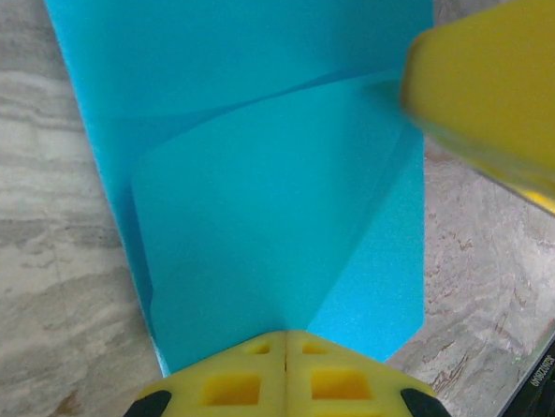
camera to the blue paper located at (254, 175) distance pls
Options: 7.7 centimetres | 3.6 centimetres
7.7 centimetres
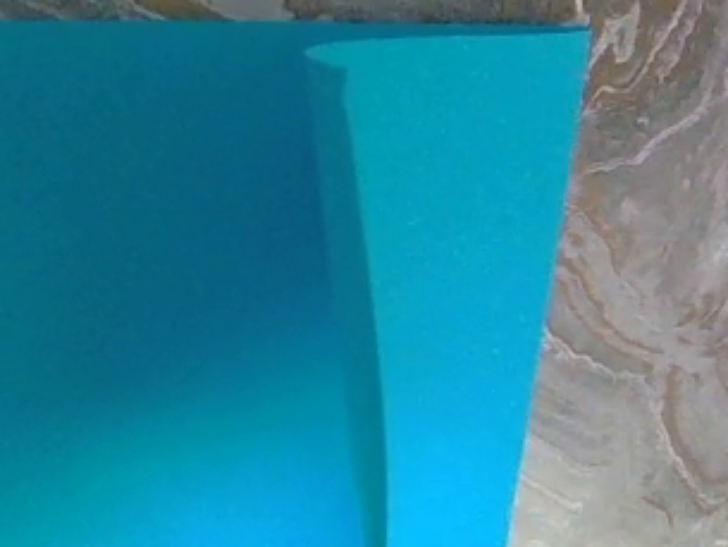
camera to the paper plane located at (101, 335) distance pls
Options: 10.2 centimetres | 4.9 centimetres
10.2 centimetres
